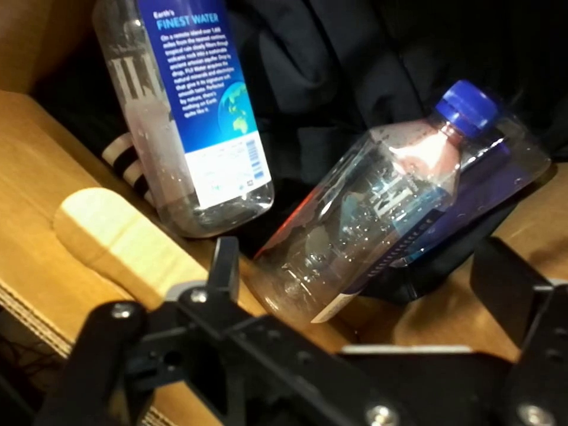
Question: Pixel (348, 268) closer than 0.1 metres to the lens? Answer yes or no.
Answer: No

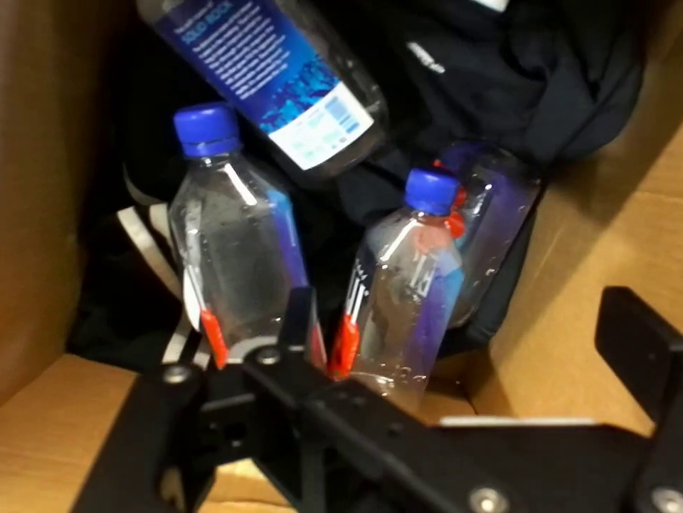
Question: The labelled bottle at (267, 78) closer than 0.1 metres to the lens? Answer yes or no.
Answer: No

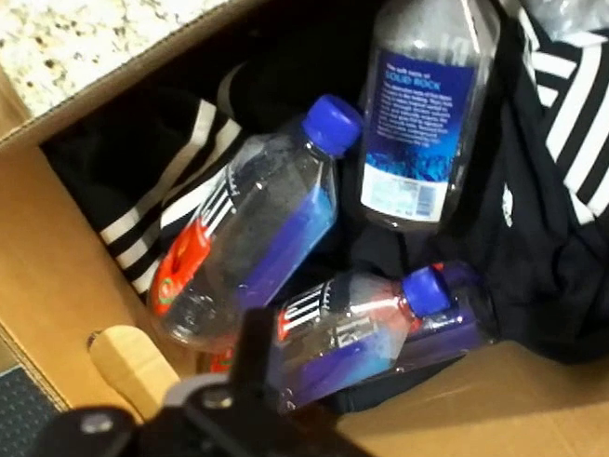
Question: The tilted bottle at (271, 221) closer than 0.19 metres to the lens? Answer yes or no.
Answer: No

